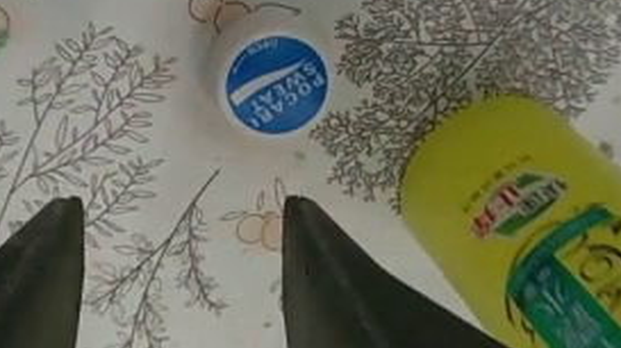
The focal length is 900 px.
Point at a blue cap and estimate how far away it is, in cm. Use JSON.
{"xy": [274, 83], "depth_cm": 21.2}
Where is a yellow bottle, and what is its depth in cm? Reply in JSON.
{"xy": [599, 276], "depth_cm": 16.2}
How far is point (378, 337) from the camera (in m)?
0.087
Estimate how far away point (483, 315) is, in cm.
19.3
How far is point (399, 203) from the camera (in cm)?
24.3
